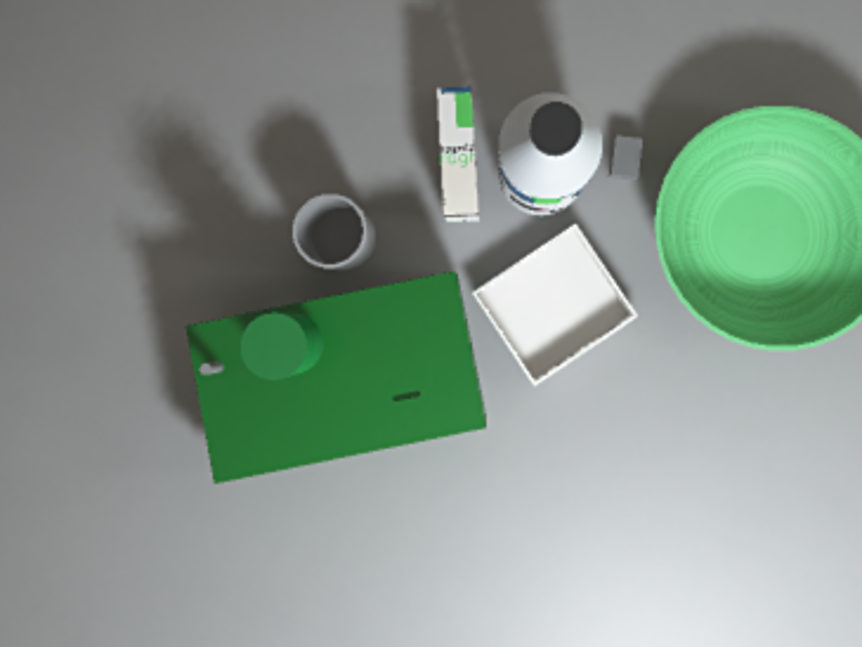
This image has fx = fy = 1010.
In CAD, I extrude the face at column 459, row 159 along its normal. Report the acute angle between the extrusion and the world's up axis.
0 deg.
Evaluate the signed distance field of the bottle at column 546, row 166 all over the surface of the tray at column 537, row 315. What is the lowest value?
0.015 m.
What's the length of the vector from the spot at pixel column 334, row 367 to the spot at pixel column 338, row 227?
0.120 m.
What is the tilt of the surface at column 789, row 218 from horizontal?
0 deg.
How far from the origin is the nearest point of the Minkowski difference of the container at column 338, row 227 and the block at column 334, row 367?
0.019 m.
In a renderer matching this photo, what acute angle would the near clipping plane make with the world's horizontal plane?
4 deg.
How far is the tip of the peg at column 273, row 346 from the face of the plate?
0.061 m.
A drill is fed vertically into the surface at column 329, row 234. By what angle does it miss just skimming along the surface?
89 deg.
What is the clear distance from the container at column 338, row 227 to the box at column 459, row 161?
0.054 m.
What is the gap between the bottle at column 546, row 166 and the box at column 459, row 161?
0.016 m.
